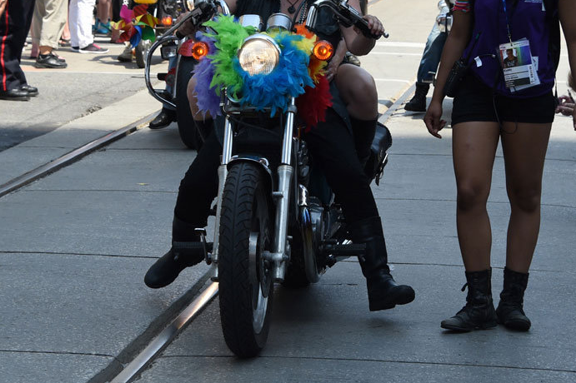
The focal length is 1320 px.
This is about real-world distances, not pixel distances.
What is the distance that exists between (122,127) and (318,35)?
4862 millimetres

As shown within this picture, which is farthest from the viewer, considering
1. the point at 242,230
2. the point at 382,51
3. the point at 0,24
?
the point at 382,51

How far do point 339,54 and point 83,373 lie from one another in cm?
157

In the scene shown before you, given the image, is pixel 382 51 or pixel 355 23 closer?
pixel 355 23

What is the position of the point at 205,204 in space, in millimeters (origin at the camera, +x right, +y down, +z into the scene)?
(-329, 51, 5261)

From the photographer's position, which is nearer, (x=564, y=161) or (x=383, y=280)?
(x=383, y=280)

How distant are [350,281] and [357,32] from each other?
4.25 feet

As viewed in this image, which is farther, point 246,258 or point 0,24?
point 0,24

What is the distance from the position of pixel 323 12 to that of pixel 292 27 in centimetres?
37

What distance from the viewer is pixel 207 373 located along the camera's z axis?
477 centimetres

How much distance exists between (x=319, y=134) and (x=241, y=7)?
633 mm

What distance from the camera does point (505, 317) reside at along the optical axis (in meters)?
5.27

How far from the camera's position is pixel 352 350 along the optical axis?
504 centimetres

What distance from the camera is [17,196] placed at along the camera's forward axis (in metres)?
7.68

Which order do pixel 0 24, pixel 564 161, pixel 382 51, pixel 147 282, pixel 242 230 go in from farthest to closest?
pixel 382 51 > pixel 0 24 > pixel 564 161 > pixel 147 282 > pixel 242 230

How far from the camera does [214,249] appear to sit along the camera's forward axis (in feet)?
17.2

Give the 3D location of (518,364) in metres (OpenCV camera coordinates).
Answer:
(0.85, 0.64, 4.87)

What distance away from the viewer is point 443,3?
428 inches

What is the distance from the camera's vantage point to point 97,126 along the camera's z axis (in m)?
9.99

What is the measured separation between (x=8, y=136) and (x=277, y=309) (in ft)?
15.3

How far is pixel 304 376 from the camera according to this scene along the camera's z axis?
4730 mm

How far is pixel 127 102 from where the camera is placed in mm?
11045

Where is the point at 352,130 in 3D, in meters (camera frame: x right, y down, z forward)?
(0.26, -0.25, 5.40)
